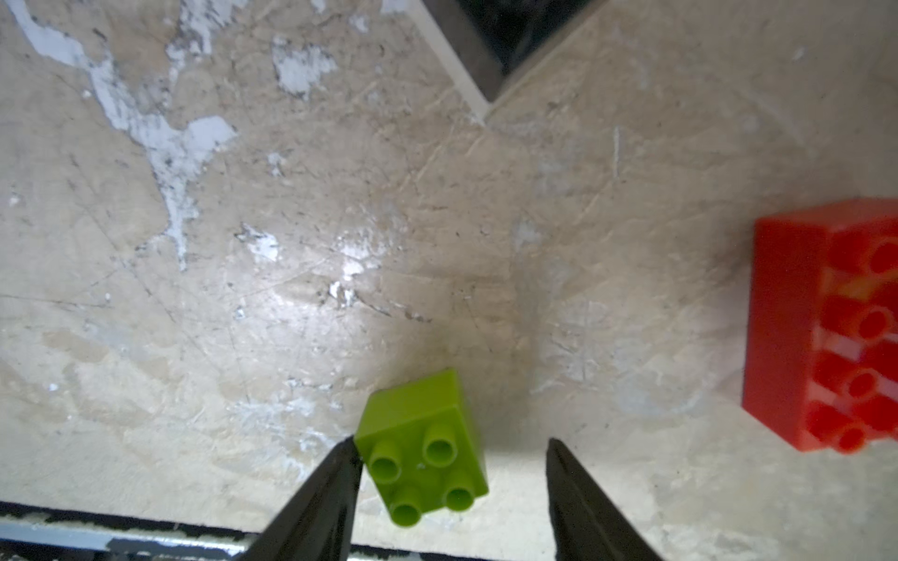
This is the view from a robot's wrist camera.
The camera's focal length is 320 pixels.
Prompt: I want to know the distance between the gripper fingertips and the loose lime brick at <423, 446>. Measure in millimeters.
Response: roughly 15 millimeters

